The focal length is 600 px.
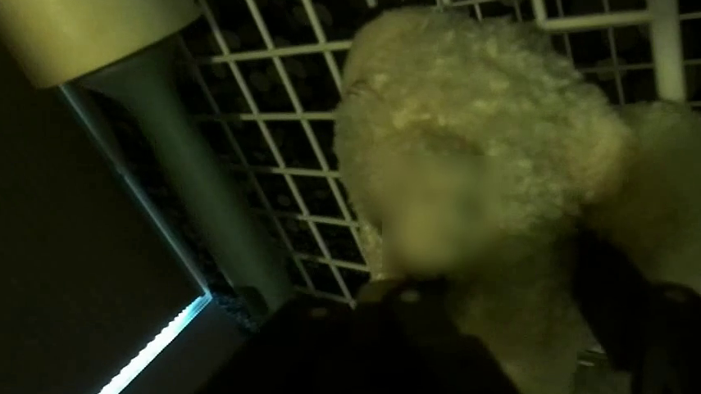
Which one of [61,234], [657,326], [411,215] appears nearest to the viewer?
[657,326]

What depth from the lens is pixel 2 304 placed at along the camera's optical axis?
0.697m

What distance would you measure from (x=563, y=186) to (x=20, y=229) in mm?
701

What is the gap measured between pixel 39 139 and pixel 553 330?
701 millimetres

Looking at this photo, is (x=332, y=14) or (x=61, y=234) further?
(x=61, y=234)

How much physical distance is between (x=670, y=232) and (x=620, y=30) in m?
0.228

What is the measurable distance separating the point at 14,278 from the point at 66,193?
0.110 meters

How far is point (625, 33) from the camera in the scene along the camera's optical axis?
0.336 m

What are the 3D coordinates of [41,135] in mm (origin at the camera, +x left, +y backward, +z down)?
(352, -719, -70)

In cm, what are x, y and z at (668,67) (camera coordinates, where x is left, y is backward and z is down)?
(-8.1, -14.7, -3.3)

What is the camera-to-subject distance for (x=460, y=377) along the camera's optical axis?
9.0 cm

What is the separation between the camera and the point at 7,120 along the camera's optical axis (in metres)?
0.694

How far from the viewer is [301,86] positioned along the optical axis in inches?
20.61

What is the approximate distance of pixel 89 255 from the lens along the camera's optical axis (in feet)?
2.491

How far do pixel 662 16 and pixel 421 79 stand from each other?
0.060m

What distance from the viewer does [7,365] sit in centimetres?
70.3

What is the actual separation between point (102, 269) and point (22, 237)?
0.326ft

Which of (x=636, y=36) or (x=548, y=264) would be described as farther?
(x=636, y=36)

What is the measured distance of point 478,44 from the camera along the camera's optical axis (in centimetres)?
14.3

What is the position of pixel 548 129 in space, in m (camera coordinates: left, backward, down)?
(-0.048, -0.142, -0.016)

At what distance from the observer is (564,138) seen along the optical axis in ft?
0.469

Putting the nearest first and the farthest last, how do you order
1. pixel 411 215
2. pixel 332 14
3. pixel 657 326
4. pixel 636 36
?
pixel 657 326 < pixel 411 215 < pixel 636 36 < pixel 332 14

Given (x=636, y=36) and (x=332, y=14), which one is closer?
(x=636, y=36)
